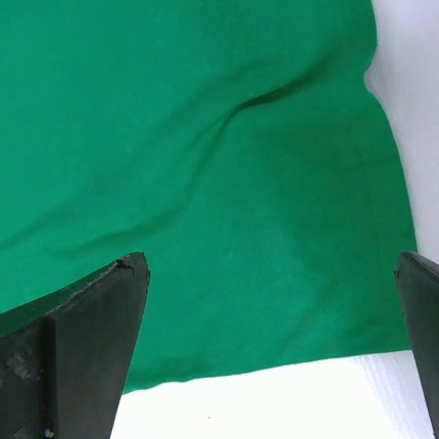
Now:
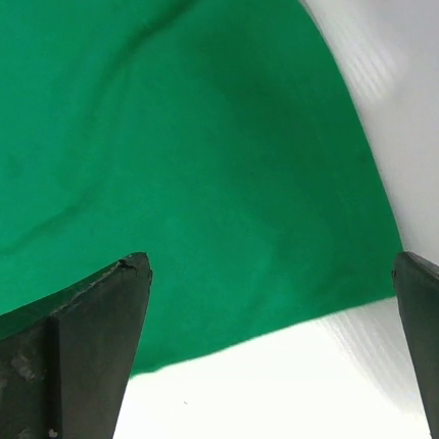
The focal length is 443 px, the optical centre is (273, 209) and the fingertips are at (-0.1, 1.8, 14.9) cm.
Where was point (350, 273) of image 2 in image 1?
[378, 324]
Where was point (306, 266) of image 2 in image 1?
[342, 312]
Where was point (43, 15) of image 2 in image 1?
[161, 69]
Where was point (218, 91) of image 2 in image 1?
[299, 159]
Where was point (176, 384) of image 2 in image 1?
[200, 396]
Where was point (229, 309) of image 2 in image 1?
[266, 337]
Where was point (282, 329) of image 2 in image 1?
[311, 361]
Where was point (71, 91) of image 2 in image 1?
[170, 133]
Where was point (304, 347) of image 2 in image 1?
[329, 379]
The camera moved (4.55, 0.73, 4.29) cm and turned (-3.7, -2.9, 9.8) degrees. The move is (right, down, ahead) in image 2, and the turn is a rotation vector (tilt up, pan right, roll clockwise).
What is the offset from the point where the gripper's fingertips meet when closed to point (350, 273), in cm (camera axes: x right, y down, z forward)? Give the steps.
In image 1: (378, 324)
Lens distortion: small
With the camera's turn undone = (378, 324) rotated by (3.7, 2.9, -9.8) degrees = (416, 274)
Disparity in x = 416 - 350 = 66 px
Pixels from centre = 416 - 273 = 143 px
Depth = (focal length · move right - pixels from centre · move ahead) / disparity = (443 · 4.55 - 143 · 4.29) / 66 = (2015.65 - 613.47) / 66 = 1402.18 / 66 = 21.2 cm
Right of the camera = (x - centre x) · depth / focal length = (350 - 273) · 21.2 / 443 = 3.7 cm
Down from the camera = (y - centre y) · depth / focal length = (273 - 209) · 21.2 / 443 = 3.1 cm
From the fingertips = (right, down, depth) - fingertips = (3.7, 3.1, 21.2) - (-0.1, 1.8, 14.9) = (3.8, 1.3, 6.3) cm
Would the fingertips close on that exact spot? no
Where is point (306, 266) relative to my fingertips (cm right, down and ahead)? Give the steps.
In image 1: (342, 312)
Lens distortion: small
With the camera's turn undone = (342, 312) rotated by (3.7, 2.9, -9.8) degrees = (378, 268)
Disparity in x = 378 - 306 = 72 px
Pixels from centre = 378 - 273 = 105 px
Depth = (focal length · move right - pixels from centre · move ahead) / disparity = (443 · 4.55 - 105 · 4.29) / 72 = (2015.65 - 450.45) / 72 = 1565.2 / 72 = 21.7 cm
Right of the camera = (x - centre x) · depth / focal length = (306 - 273) · 21.7 / 443 = 1.6 cm
Down from the camera = (y - centre y) · depth / focal length = (266 - 209) · 21.7 / 443 = 2.8 cm
From the fingertips = (right, down, depth) - fingertips = (1.6, 2.8, 21.7) - (-0.1, 1.8, 14.9) = (1.7, 1.0, 6.8) cm
Would the fingertips close on that exact spot? no
